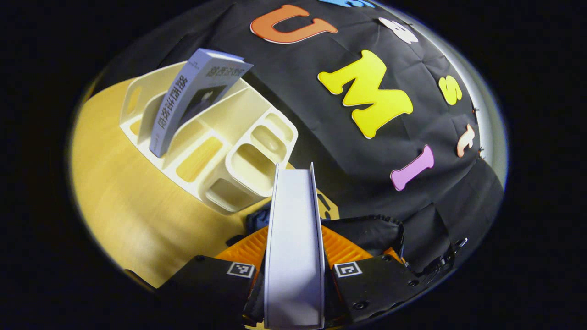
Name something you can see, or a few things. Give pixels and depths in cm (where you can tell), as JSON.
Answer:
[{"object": "wooden table", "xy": [119, 201]}, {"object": "white book", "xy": [294, 247], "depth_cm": 9.0}, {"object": "cream bookshelf", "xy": [215, 137], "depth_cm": 36.4}]

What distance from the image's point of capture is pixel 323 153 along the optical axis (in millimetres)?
590

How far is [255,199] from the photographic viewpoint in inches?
8.97

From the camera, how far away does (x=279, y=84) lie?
0.446 m

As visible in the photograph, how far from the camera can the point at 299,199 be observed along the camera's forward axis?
0.425 feet

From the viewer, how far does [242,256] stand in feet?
0.262

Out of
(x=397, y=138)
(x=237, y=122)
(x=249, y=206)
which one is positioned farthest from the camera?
(x=397, y=138)

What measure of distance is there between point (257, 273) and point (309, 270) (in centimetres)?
3.5

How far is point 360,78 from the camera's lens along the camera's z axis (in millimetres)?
403

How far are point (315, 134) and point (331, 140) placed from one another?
74 mm

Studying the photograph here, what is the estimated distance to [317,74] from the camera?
42.4cm

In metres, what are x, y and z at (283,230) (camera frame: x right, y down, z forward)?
(-0.007, 0.056, 0.103)

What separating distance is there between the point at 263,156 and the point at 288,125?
13.4cm

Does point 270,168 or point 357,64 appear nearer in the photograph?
point 270,168

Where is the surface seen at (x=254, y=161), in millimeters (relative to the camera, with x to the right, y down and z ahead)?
(-72, -11, 262)

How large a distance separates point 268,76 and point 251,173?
42.5 centimetres

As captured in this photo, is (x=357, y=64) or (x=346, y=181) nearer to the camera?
(x=357, y=64)

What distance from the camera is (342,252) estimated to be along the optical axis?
0.275 feet
